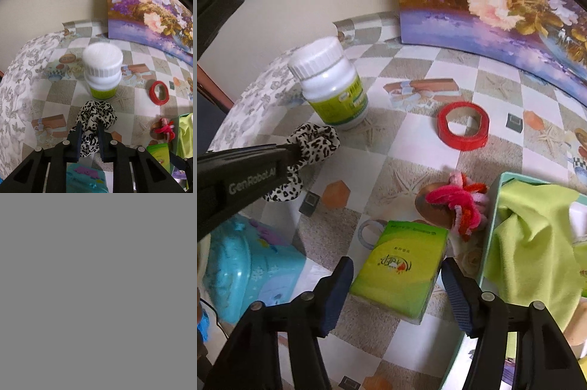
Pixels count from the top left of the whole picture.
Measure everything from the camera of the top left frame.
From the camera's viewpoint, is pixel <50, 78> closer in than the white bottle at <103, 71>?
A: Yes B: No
B
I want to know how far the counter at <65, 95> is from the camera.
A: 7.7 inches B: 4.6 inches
A
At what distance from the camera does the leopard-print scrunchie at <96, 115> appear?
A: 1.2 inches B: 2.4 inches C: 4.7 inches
C
